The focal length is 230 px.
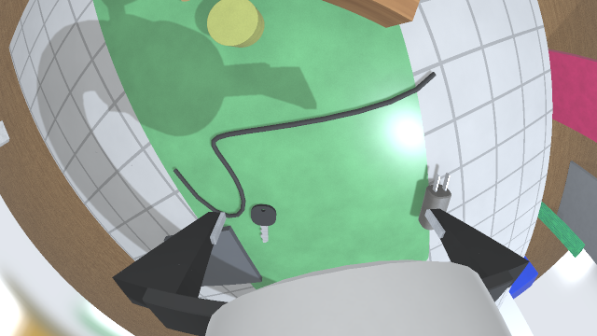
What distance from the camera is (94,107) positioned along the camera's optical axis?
17.2cm

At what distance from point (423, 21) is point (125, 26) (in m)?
0.261

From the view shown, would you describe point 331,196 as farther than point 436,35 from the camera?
Yes

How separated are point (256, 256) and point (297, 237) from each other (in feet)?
0.196

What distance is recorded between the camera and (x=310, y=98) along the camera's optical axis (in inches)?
7.05

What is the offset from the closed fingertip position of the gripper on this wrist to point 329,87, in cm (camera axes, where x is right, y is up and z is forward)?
(0.9, 8.8, 6.4)

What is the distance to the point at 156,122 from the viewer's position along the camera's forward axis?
18.4 centimetres

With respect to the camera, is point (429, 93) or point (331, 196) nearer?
point (429, 93)

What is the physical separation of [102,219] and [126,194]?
3.62 inches

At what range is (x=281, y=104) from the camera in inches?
7.13

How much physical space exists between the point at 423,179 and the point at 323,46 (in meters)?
0.162

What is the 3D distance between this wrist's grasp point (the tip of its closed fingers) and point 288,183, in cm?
10.7

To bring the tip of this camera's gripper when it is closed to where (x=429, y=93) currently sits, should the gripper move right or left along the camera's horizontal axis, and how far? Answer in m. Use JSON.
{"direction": "right", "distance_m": 0.100}

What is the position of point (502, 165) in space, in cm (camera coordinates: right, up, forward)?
(25.5, 0.4, 20.8)

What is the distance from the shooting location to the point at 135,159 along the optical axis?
0.661 ft

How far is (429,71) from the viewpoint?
166 mm

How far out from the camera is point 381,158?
0.204 meters

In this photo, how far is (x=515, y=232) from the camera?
271 mm

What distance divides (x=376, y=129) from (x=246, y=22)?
0.440 ft

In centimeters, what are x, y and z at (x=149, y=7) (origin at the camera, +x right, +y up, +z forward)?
(-12.9, 13.8, 13.6)

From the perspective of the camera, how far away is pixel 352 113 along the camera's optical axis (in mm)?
180

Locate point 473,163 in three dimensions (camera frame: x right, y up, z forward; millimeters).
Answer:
(197, 6, 207)

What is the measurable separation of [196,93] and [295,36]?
9.3 cm
